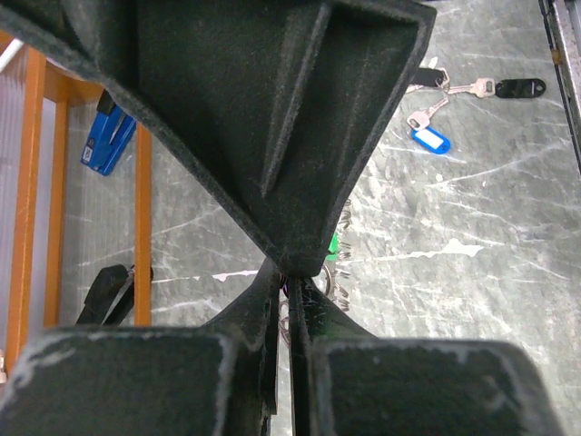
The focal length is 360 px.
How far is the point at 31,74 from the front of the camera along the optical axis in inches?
16.17

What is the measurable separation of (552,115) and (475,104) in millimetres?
77

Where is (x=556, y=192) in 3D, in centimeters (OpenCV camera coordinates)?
(27.8, -2.9, 36.6)

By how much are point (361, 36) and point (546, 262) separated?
383 mm

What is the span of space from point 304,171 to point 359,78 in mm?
26

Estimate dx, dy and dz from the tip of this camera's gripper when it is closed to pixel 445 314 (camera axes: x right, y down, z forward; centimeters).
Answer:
(16.7, 8.3, 23.2)

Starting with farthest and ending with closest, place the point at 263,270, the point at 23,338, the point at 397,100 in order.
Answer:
the point at 23,338
the point at 263,270
the point at 397,100

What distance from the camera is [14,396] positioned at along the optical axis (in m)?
0.030

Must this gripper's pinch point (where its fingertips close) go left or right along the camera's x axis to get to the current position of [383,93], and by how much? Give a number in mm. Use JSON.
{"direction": "right", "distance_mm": 20}

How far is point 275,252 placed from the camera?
10.4 centimetres

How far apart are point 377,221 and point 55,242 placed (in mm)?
491

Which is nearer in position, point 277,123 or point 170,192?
point 277,123

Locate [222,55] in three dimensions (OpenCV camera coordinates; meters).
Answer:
(-0.014, -0.034, 0.074)

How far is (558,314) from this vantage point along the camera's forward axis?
1.148 ft

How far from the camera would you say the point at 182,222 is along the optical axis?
1.655 ft

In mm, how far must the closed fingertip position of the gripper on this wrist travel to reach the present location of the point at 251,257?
319

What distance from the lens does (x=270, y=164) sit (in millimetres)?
87

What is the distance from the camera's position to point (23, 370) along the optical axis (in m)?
0.032

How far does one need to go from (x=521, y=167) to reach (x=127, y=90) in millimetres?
423

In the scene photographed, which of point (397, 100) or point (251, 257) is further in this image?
point (251, 257)

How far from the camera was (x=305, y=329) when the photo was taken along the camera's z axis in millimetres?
77

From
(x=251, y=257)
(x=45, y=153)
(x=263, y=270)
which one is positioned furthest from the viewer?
(x=45, y=153)

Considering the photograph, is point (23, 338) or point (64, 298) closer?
point (23, 338)

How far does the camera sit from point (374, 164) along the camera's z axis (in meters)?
0.430

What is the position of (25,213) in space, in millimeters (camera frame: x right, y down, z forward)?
(-285, -7, 380)

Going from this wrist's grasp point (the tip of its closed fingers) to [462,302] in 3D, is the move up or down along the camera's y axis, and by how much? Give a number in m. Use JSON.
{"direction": "down", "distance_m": 0.069}

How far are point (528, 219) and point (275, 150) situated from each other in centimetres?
38.3
